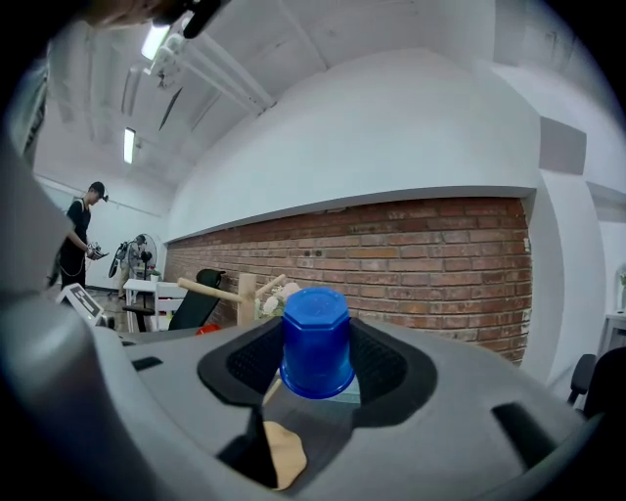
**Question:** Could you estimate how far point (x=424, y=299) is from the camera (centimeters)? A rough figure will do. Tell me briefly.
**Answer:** From where the picture was taken, point (x=424, y=299) is about 50 centimeters away.

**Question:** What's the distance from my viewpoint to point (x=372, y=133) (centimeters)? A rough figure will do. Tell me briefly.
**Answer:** In this image, the depth of point (x=372, y=133) is roughly 60 centimeters.

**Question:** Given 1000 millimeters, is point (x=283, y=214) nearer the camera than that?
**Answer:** Yes

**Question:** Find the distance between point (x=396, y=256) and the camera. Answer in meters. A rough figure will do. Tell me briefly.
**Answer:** Looking through the camera, point (x=396, y=256) is about 0.59 meters away.

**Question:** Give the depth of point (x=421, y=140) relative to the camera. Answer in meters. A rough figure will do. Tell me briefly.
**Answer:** Looking through the camera, point (x=421, y=140) is about 0.48 meters away.

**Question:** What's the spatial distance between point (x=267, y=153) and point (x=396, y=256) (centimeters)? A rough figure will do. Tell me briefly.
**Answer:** distance from point (x=267, y=153) to point (x=396, y=256) is roughly 112 centimeters

